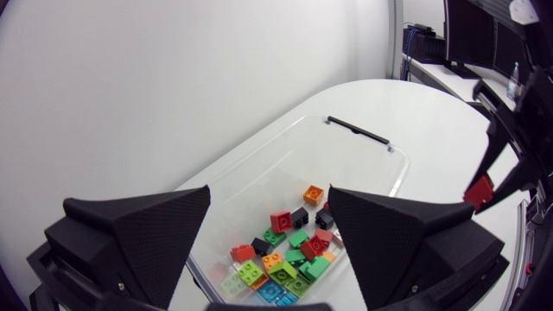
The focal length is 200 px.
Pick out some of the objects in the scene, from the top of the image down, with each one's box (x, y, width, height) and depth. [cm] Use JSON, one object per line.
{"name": "clear plastic bin", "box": [187, 116, 222, 189], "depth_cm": 31.0}
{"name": "orange toy brick", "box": [303, 185, 21, 21], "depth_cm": 38.0}
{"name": "green toy brick", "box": [263, 227, 23, 21], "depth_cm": 31.6}
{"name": "green toy brick", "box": [289, 229, 19, 19], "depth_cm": 29.8}
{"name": "green toy brick", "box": [285, 250, 22, 15], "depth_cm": 27.5}
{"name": "orange toy brick", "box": [262, 252, 21, 20], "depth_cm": 28.2}
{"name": "green toy brick", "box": [305, 257, 25, 25], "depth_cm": 23.0}
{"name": "green toy brick", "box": [238, 260, 26, 26], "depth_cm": 25.1}
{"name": "lime green toy brick", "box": [269, 261, 28, 24], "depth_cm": 24.8}
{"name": "green toy brick", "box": [284, 275, 27, 22], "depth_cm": 24.2}
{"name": "blue toy brick", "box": [257, 279, 27, 23], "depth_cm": 24.4}
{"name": "blue toy brick", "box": [275, 291, 23, 16], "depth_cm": 22.7}

